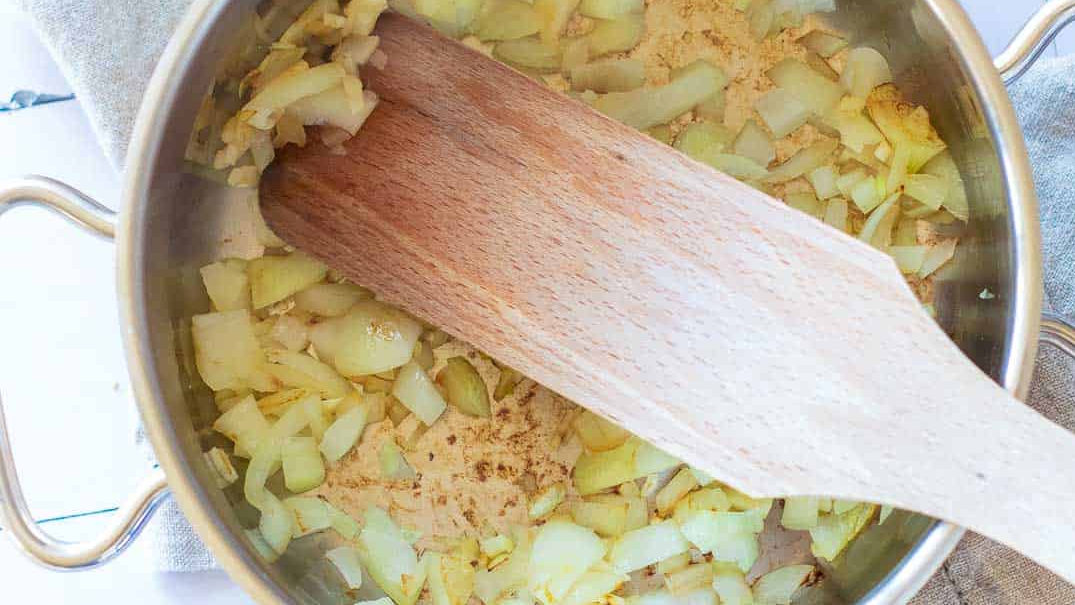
1. How long does the flat wooden spatula head at (607, 269) measure from end to end? Give it in metres. A rough figure will do.
0.14 m
2. Width of the flat wooden spatula head at (607, 269) please. Give it in metres. A rough figure will do.
0.05 m
3. How far back from the lens is the flat wooden spatula head at (607, 269)? Give it in metres. A rough figure will do.
0.36 m
